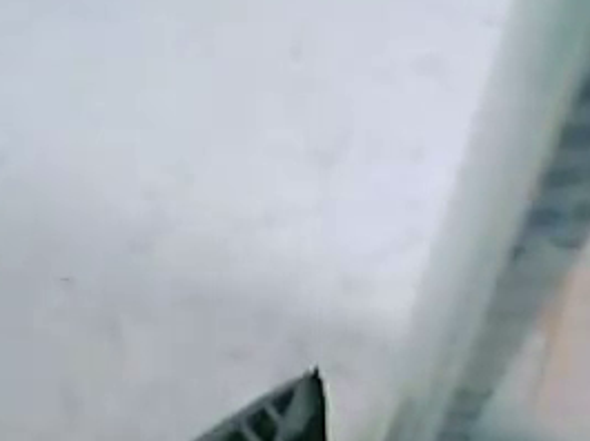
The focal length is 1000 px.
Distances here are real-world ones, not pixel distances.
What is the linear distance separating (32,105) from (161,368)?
0.108 meters

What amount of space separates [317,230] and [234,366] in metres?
0.051

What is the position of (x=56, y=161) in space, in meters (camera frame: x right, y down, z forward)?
(-0.070, -0.018, 0.306)

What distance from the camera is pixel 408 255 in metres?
0.286

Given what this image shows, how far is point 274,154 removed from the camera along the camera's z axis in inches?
12.25

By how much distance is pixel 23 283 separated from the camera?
0.906 feet

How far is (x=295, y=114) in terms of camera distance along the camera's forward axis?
0.324 meters

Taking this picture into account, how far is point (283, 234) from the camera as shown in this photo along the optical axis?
0.290 metres

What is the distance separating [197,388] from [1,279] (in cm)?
6.3

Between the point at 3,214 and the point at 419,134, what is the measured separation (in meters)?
0.127

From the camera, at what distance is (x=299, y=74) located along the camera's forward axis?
0.337 m

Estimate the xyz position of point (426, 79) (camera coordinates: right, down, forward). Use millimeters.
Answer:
(45, -48, 338)

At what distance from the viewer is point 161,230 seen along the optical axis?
0.951 ft

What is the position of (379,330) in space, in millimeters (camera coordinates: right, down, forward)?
(23, 30, 268)

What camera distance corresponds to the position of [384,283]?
279mm

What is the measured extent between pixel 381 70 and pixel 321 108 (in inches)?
1.14

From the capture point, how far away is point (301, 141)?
0.316m
